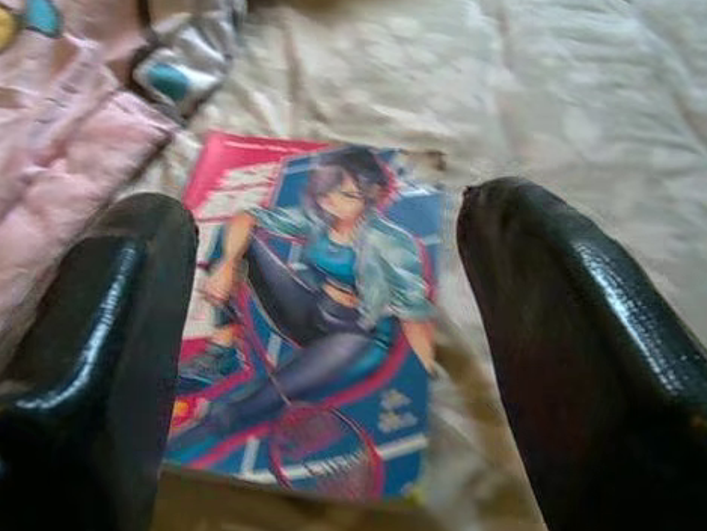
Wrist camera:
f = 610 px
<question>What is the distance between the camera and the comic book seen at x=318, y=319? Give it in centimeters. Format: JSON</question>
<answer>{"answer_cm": 29.6}</answer>
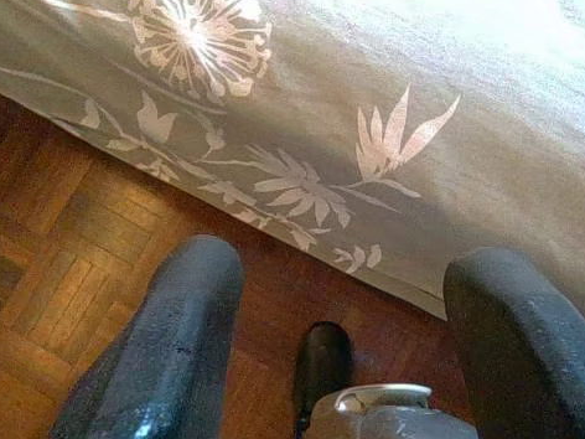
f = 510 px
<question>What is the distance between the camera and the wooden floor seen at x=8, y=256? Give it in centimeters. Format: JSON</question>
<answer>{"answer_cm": 69.7}</answer>
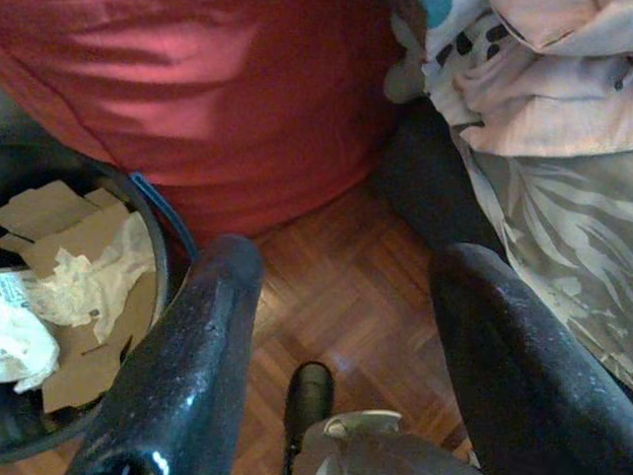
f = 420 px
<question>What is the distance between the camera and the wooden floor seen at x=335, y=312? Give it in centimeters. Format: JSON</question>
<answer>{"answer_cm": 64.8}</answer>
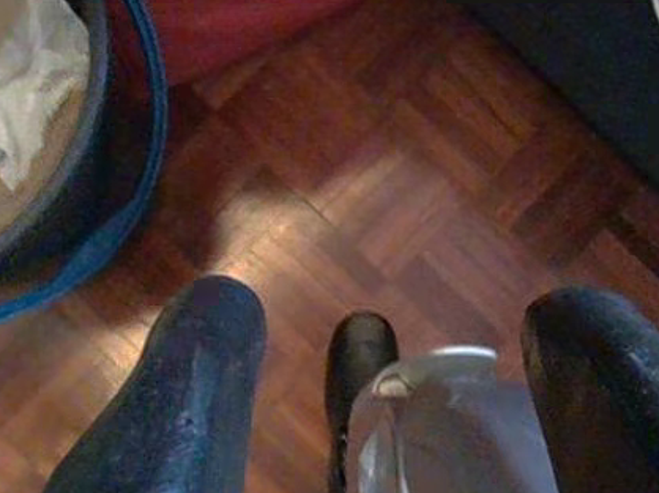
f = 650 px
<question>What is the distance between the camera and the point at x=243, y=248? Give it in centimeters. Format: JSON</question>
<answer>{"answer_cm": 63.8}</answer>
